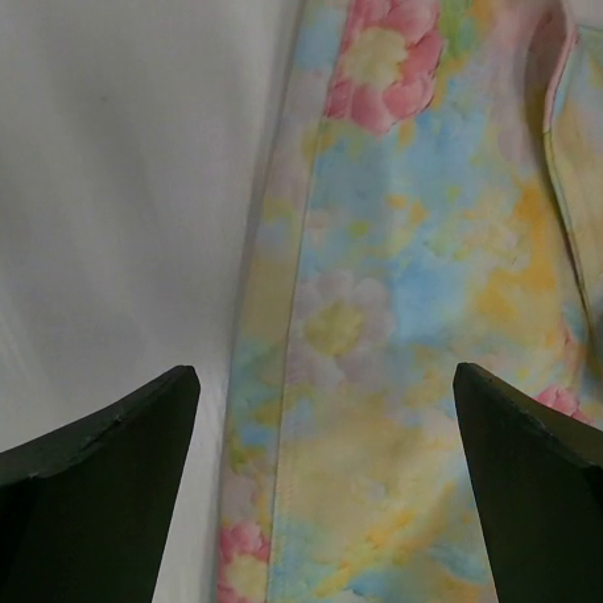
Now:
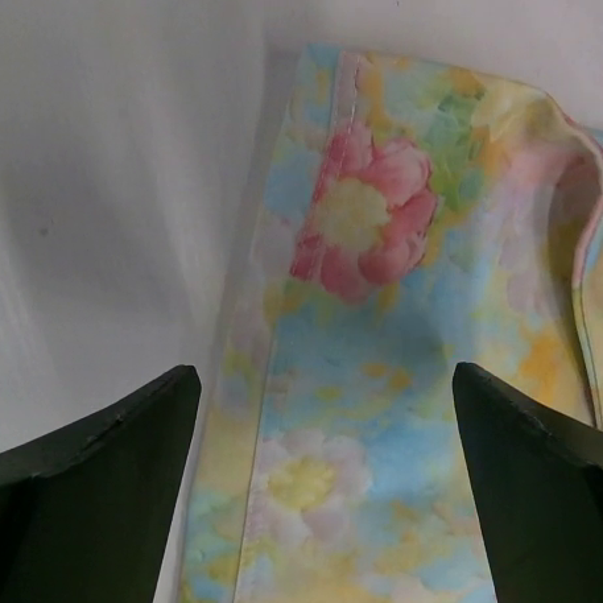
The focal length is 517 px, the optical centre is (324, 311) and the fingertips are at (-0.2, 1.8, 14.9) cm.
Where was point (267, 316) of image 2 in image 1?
[306, 156]
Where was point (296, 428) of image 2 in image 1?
[330, 268]
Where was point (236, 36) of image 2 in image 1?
out of view
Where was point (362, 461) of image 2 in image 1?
[386, 305]
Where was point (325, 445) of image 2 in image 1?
[354, 289]
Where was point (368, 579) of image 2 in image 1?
[399, 413]
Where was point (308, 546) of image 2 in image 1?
[342, 388]
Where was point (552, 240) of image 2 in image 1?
[528, 102]
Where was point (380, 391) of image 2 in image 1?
[402, 224]
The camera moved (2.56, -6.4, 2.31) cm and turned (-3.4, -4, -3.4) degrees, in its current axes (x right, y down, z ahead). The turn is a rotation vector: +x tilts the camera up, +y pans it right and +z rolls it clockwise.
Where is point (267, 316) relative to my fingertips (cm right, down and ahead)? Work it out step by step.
Match in image 1: (306, 156)
Lens distortion: small
Corrected for the turn = (306, 156) rotated by (3.4, 4, 3.4) degrees = (352, 122)
Shift in y = 122 − 316 = -194 px
Pixels from centre = 122 − 311 = -189 px
Depth = (focal length × move down − pixels from centre × move ahead) / shift = (517 × (-6.4) − (-189) × 2.31) / (-194) = (-3308.8 − (-436.59)) / (-194) = -2872.21 / (-194) = 14.8 cm
Right of the camera = (x − centre x) × depth / focal length = (267 − 324) × 14.8 / 517 = -1.6 cm
Down from the camera = (y − centre y) × depth / focal length = (316 − 311) × 14.8 / 517 = 0.1 cm
Offset = (right, down, depth) − fingertips = (-1.6, 0.1, 14.8) − (-0.2, 1.8, 14.9) = (-1.4, -1.7, -0.1) cm
Would closing now pinch that exact spot? maybe
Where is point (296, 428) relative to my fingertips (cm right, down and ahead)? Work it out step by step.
Match in image 1: (330, 268)
Lens distortion: small
Corrected for the turn = (330, 268) rotated by (3.4, 4, 3.4) degrees = (370, 238)
Shift in y = 238 − 428 = -190 px
Pixels from centre = 238 − 311 = -73 px
Depth = (focal length × move down − pixels from centre × move ahead) / shift = (517 × (-6.4) − (-73) × 2.31) / (-190) = (-3308.8 − (-168.63)) / (-190) = -3140.17 / (-190) = 16.5 cm
Right of the camera = (x − centre x) × depth / focal length = (296 − 324) × 16.5 / 517 = -0.9 cm
Down from the camera = (y − centre y) × depth / focal length = (428 − 311) × 16.5 / 517 = 3.7 cm
Offset = (right, down, depth) − fingertips = (-0.9, 3.7, 16.5) − (-0.2, 1.8, 14.9) = (-0.7, 1.9, 1.6) cm
Would closing now pinch that exact spot? no
